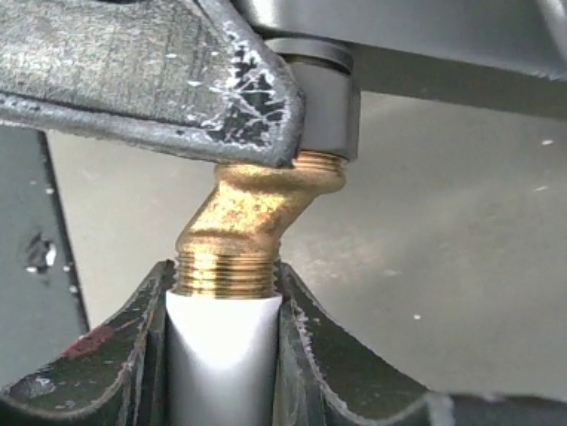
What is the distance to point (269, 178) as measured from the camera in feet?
0.33

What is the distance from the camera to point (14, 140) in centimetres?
26.8

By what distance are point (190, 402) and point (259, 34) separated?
0.07 m

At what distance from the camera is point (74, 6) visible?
0.296 ft

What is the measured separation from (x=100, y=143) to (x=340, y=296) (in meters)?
0.13

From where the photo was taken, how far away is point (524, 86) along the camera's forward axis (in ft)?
0.39

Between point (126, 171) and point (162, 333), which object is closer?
point (162, 333)

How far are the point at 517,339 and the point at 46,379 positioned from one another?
6.24 inches

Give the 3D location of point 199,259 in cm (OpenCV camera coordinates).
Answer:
(-1.5, 0.8, 10.3)

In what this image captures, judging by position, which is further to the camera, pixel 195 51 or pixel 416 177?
pixel 416 177

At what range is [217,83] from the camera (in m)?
0.09

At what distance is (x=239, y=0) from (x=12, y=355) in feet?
0.70

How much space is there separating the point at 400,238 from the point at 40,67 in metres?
0.15

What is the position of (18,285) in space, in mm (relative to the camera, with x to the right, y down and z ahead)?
(-120, 33, 255)

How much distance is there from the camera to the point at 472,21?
0.11 metres

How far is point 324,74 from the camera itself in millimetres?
102

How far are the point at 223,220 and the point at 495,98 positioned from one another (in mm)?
64

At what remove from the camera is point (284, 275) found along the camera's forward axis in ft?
0.44

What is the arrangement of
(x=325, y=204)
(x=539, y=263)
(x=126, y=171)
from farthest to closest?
1. (x=126, y=171)
2. (x=325, y=204)
3. (x=539, y=263)

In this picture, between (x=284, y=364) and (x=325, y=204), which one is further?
(x=325, y=204)

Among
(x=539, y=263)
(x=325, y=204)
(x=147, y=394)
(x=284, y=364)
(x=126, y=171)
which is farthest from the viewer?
(x=126, y=171)

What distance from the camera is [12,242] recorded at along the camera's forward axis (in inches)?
10.22

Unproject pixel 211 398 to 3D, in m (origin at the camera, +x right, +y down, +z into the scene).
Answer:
(-0.013, 0.032, 0.101)
